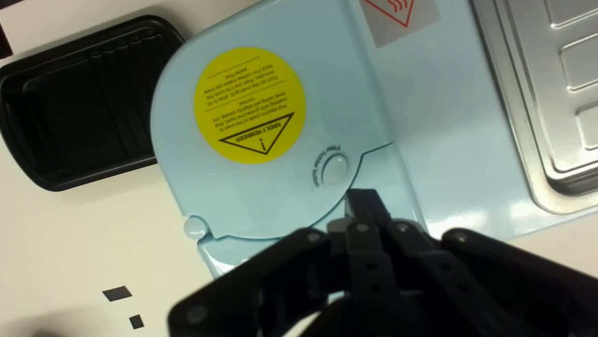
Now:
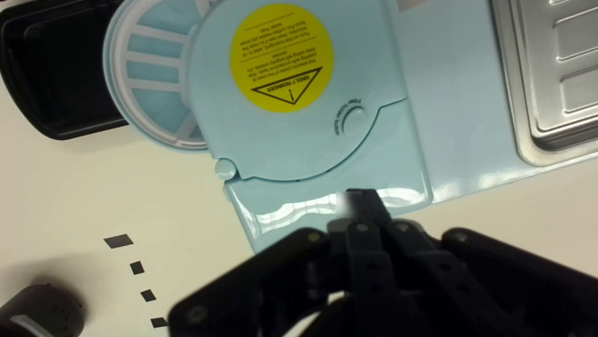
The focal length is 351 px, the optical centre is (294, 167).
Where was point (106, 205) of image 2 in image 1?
[104, 256]
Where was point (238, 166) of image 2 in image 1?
[210, 224]
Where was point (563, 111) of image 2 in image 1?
[583, 148]
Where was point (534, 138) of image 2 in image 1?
[550, 182]
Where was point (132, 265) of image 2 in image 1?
[131, 319]
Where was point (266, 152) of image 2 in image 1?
[240, 208]
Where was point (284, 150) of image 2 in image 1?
[259, 205]
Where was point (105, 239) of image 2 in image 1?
[104, 292]
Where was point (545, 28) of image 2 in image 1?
[550, 55]
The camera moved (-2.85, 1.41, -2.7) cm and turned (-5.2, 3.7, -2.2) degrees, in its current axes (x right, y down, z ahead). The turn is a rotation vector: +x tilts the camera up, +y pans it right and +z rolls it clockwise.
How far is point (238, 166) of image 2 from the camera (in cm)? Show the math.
Same point in image 1: (210, 224)
Lens distortion: small
Without the rotation = (210, 224) rotated by (5.2, -3.7, 2.2) degrees = (185, 189)
Disparity in x = 185 - 238 = -53 px
Pixels from centre = 185 - 294 = -109 px
Depth = (focal length * move right - pixels from centre * move ahead) / disparity = (351 * (-2.85) - (-109) * (-2.7)) / (-53) = (-1000.35 - 294.3) / (-53) = -1294.65 / (-53) = 24.4 cm
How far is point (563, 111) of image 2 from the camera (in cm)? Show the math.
Same point in image 1: (583, 148)
Lens distortion: small
Without the rotation = (583, 148) rotated by (5.2, -3.7, 2.2) degrees = (550, 128)
Disparity in y = 128 - 111 = 17 px
Pixels from centre = 128 - 167 = -39 px
Depth = (focal length * move down - pixels from centre * move ahead) / disparity = (351 * 1.41 - (-39) * (-2.7)) / 17 = (494.91 - 105.3) / 17 = 389.61 / 17 = 22.9 cm
